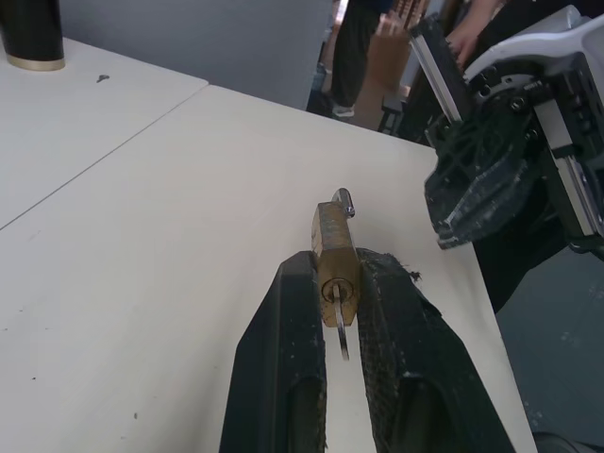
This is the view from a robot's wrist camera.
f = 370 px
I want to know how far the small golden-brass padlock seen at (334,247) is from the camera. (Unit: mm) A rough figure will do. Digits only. 92
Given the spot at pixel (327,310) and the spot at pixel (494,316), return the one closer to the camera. spot at pixel (327,310)
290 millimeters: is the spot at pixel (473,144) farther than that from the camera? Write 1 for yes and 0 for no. 0
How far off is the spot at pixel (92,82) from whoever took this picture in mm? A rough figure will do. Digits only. 524
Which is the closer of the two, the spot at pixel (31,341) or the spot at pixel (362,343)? spot at pixel (362,343)
